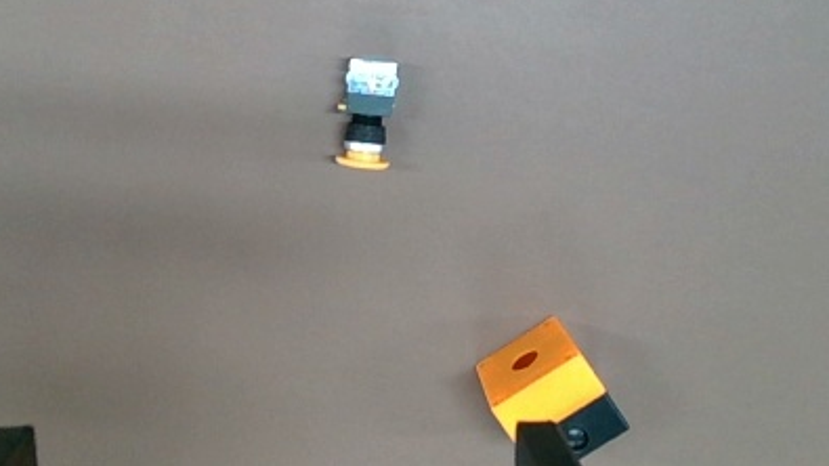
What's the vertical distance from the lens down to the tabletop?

The camera is at 23.3 in.

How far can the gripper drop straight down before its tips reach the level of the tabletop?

The tips are 17.3 in up.

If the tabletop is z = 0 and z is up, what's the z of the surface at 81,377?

It's 0.0 in up.

